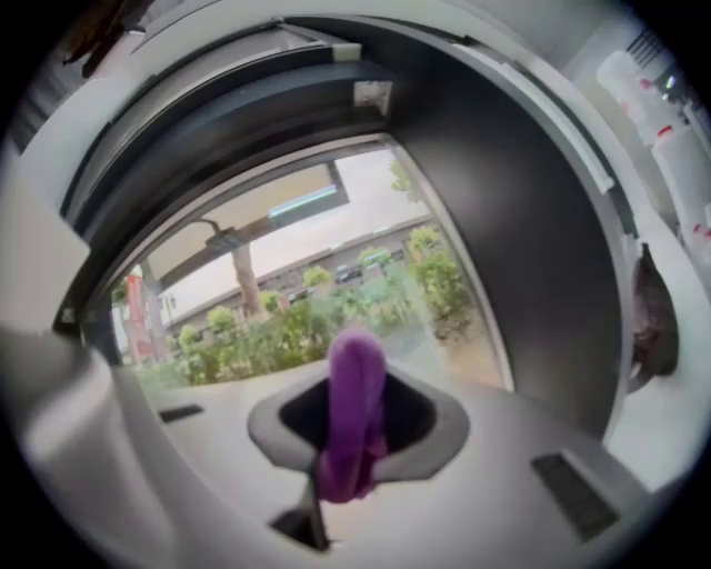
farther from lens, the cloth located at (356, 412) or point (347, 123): Point (347, 123).
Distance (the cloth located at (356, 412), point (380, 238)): 6.2 inches.
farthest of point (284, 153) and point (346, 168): Point (346, 168).
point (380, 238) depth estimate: 7.0 inches.
